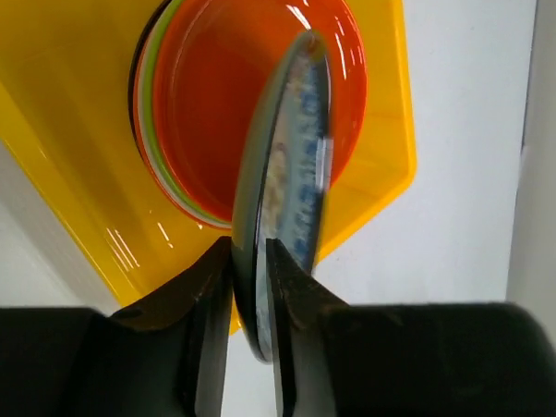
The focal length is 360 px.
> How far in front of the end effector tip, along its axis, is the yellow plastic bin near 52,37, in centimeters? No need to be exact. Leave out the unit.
10
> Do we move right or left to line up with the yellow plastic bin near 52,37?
left
